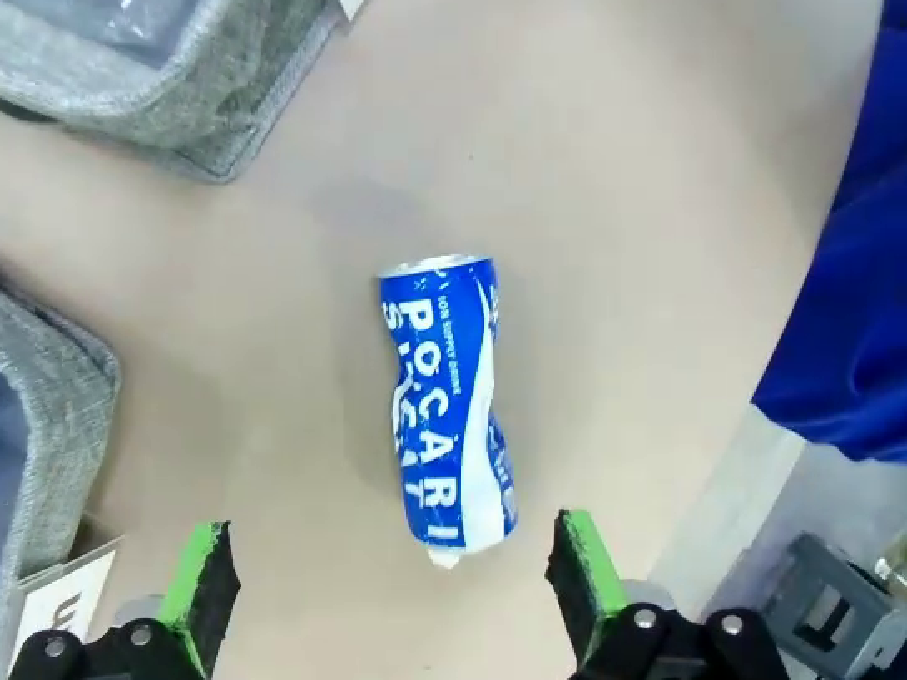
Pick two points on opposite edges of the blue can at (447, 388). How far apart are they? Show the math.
Actual span ≈ 12.6 cm
Endpoints: (435, 258), (463, 553)
Apparent span = √((463 - 435)² + (553 - 258)²) = 296 px
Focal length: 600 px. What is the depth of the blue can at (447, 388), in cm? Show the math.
Distance = focal length × actual span / apparent span = 600 × 12.6 / 296 = 25.5 cm
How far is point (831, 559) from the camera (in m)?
1.211
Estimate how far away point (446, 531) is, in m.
0.253
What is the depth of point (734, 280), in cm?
29.8
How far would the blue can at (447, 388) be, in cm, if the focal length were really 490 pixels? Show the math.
Distance = focal length × actual span / apparent span = 490 × 12.6 / 296 = 20.9 cm
